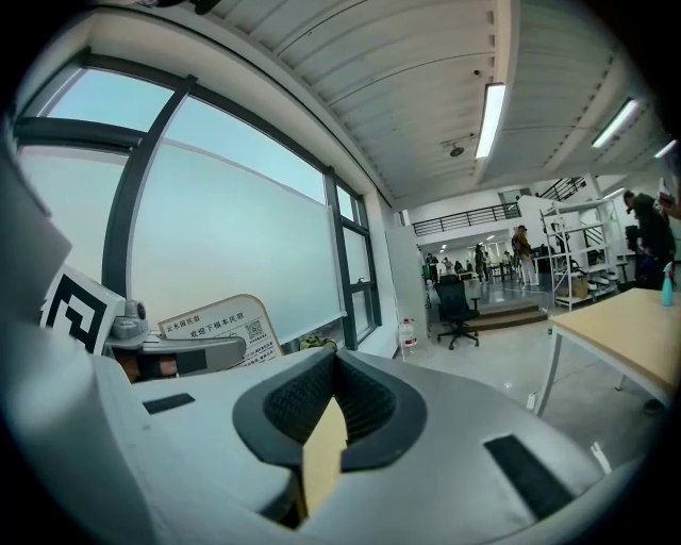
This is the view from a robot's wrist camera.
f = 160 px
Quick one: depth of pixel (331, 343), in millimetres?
1042

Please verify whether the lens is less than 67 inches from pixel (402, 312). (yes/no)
no

